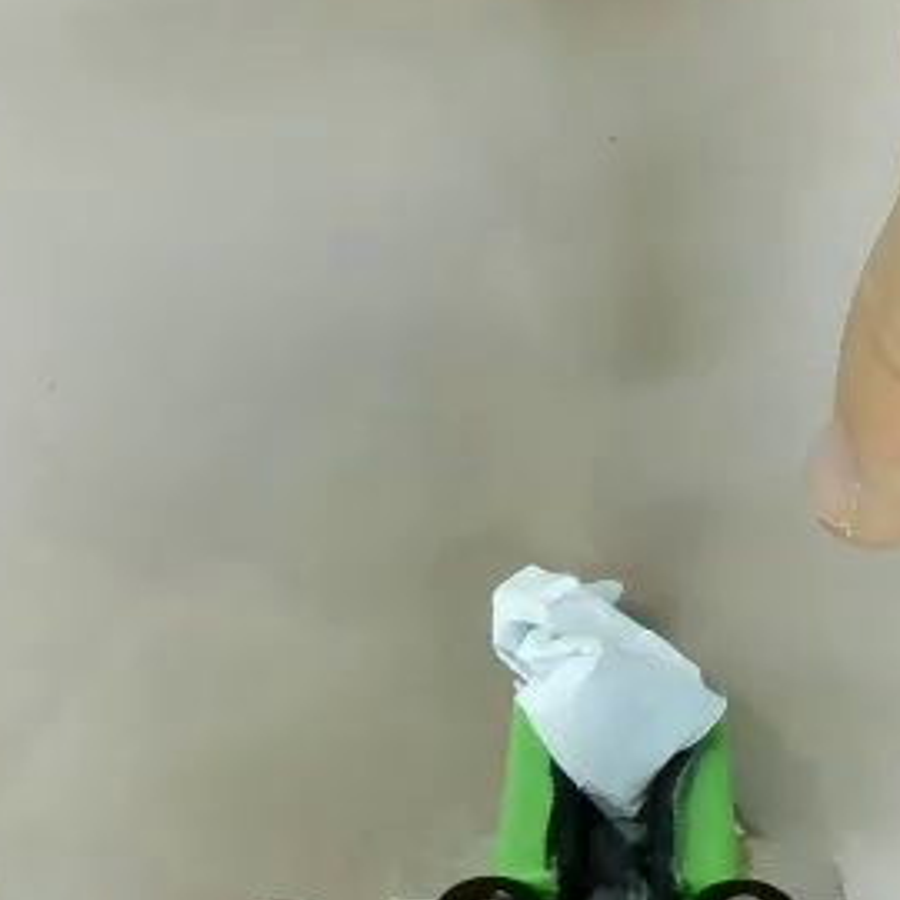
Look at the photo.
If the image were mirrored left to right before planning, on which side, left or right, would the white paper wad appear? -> Left
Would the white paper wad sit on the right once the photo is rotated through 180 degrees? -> No
